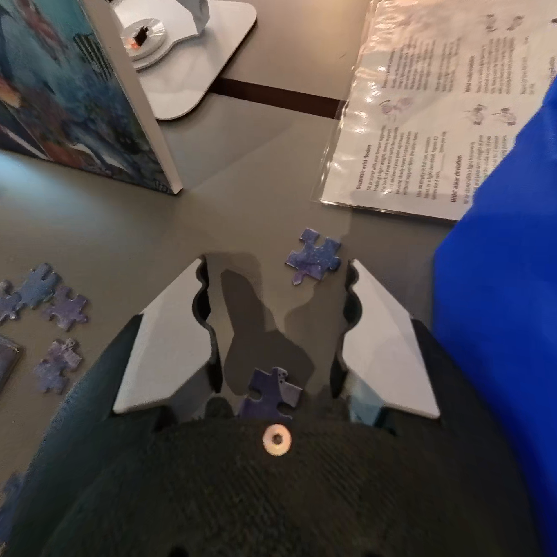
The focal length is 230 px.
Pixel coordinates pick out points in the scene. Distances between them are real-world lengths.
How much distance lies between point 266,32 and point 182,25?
97mm

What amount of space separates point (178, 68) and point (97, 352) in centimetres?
28.0

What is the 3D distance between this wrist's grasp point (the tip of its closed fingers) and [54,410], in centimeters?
18.4

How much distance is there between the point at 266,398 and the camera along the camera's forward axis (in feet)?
0.45

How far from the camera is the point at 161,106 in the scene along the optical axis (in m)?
0.23

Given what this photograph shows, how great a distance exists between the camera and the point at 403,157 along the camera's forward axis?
0.17m

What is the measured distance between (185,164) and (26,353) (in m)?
0.19

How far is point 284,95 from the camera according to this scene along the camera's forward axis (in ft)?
0.68

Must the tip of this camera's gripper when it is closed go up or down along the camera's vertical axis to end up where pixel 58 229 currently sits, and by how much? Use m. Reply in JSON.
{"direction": "up", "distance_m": 0.030}

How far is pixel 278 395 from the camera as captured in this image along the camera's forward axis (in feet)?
0.45

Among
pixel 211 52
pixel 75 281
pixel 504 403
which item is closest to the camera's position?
pixel 504 403

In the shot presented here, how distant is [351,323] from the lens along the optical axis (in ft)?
0.35

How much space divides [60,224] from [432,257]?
0.30 m

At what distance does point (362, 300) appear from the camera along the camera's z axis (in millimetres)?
96

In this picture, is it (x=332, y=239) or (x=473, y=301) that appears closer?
(x=473, y=301)

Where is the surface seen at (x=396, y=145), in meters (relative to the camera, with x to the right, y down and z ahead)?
(0.086, -0.097, 0.171)

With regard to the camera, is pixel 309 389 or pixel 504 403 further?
pixel 309 389

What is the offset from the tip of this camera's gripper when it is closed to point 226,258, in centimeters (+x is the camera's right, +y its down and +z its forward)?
(-3.8, 0.0, 1.8)

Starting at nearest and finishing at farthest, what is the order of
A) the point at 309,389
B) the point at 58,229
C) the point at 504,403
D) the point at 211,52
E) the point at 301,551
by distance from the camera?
1. the point at 301,551
2. the point at 504,403
3. the point at 309,389
4. the point at 58,229
5. the point at 211,52

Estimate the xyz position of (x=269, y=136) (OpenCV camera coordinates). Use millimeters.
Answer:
(-8, -120, 198)

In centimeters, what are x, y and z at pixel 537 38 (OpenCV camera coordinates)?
(19.6, -18.2, 17.7)

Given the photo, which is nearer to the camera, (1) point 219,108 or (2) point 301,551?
(2) point 301,551

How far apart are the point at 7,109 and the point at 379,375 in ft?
1.09

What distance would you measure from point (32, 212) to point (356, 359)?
30.9cm

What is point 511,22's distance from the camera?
18.6cm

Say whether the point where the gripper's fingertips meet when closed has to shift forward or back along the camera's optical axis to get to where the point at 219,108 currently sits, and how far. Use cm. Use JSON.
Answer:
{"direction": "forward", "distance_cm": 6.6}

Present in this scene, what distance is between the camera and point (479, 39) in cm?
18.6
